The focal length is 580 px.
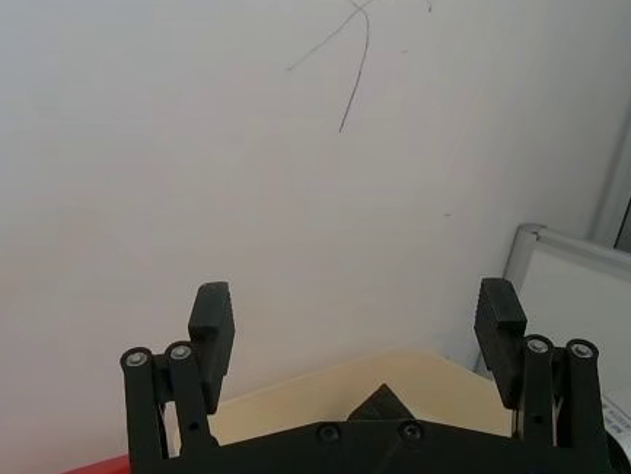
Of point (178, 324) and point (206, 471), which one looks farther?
point (178, 324)

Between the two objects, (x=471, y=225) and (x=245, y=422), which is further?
(x=471, y=225)

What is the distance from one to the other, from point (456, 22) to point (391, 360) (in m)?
0.380

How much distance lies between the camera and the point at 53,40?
337mm

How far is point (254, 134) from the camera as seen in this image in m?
0.454

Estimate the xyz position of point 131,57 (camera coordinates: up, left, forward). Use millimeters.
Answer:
(114, 116, 370)

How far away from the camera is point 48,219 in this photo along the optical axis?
1.215ft

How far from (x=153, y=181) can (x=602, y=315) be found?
1.968 ft

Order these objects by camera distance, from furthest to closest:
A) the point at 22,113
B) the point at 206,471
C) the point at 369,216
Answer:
the point at 369,216 → the point at 22,113 → the point at 206,471

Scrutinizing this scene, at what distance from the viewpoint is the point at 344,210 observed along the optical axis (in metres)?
0.558

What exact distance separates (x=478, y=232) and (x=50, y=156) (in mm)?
533

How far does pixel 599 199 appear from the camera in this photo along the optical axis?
92.2 centimetres

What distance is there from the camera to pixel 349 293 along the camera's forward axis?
2.001ft

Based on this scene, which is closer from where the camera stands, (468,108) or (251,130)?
(251,130)

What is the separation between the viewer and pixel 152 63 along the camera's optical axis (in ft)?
1.247

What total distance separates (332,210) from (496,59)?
259 millimetres

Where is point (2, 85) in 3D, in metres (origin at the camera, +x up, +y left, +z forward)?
(0.085, 0.175, 0.327)

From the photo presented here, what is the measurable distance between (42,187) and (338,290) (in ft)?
1.039

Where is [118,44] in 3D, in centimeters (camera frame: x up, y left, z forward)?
(11.9, 12.2, 36.2)

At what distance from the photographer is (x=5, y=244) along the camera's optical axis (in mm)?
356

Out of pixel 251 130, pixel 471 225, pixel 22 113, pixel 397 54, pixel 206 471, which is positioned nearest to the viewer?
pixel 206 471

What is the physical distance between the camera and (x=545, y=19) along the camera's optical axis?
65.5cm

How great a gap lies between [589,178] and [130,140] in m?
0.741
